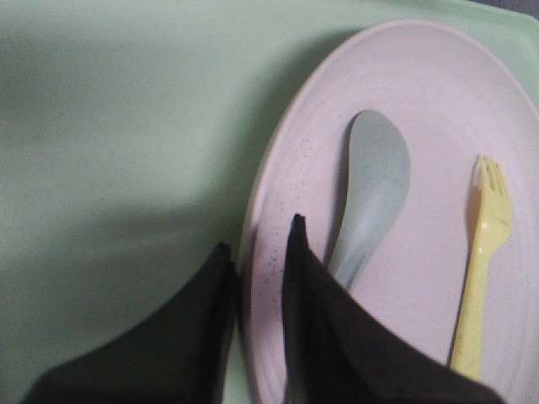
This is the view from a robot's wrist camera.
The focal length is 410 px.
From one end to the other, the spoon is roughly 2.8 in.
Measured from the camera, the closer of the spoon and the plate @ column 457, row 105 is the spoon.
